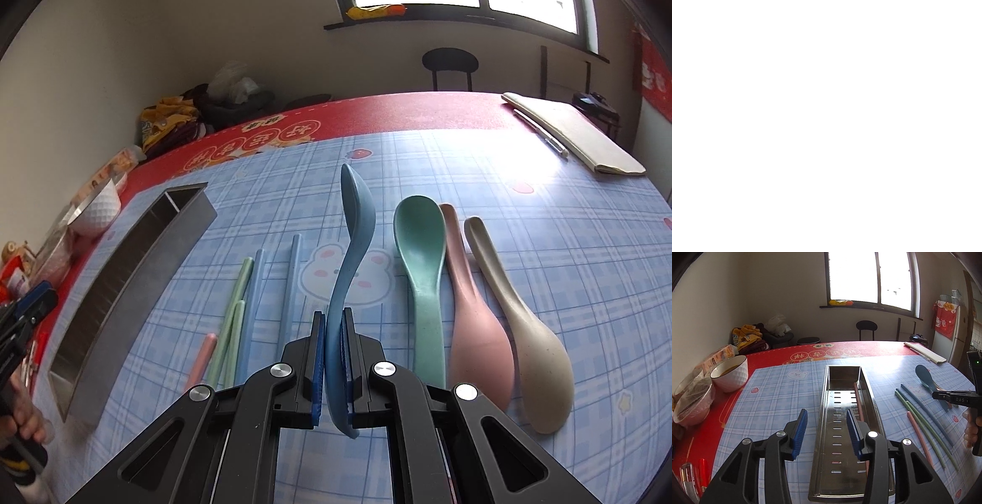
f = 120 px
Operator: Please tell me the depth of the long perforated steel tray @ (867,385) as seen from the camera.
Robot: Approx. 23 cm.
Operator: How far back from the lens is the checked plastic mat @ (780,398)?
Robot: Approx. 27 cm.
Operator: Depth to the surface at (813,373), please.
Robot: Approx. 35 cm.
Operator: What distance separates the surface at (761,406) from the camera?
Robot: Approx. 25 cm.
